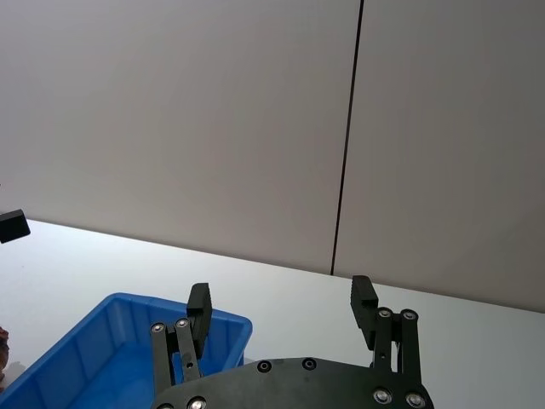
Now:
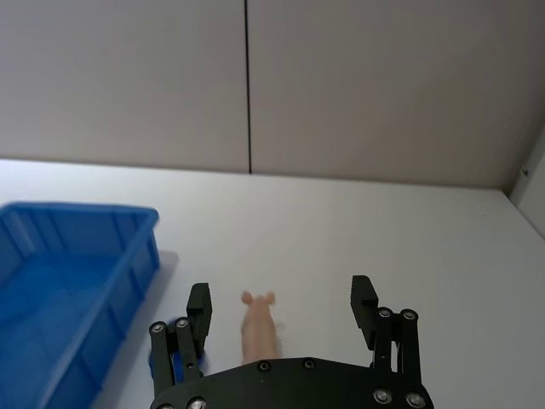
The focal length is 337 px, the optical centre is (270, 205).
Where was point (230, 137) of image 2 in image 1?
[316, 237]
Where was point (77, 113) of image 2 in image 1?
[175, 199]
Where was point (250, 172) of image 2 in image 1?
[332, 273]
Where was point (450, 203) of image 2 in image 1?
out of view
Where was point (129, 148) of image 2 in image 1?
[215, 235]
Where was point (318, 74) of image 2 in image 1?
[415, 187]
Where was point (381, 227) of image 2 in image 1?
[485, 362]
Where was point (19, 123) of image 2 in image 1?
[124, 203]
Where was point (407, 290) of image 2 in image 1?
out of view
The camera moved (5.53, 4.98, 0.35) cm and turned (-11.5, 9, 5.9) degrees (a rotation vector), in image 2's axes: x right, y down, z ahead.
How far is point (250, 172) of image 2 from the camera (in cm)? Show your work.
Same point in image 1: (332, 273)
Lens distortion: small
Corrected for the turn = (332, 273) rotated by (11.5, -9, -5.9) degrees = (281, 200)
Shift in x = 281 − 250 = 31 px
Pixels from centre = 281 − 270 = 11 px
Depth = (focal length × move right − pixels from centre × move ahead) ÷ shift = (337 × 5.53 − 11 × 0.35) ÷ 31 = (1863.61 − 3.85) ÷ 31 = 1859.76 ÷ 31 = 60.0 cm
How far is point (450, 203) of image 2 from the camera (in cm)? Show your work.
Same point in image 1: out of view, so can't triangulate
Depth by eye ≈ 53.3 cm
